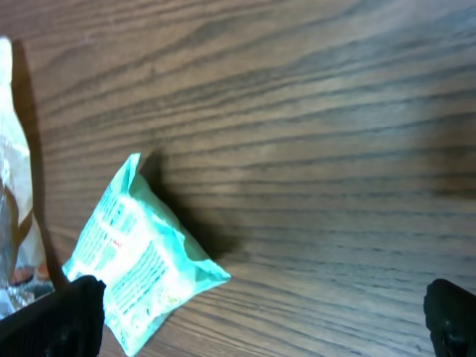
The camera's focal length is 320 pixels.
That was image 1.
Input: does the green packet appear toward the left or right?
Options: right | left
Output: left
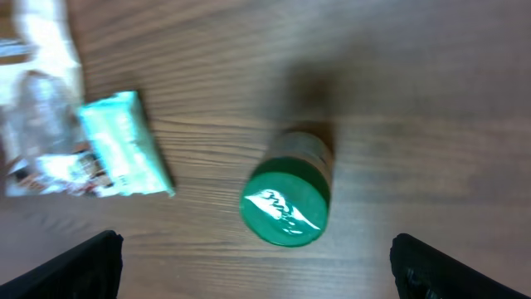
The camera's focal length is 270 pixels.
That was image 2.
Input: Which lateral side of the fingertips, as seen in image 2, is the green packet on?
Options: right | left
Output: left
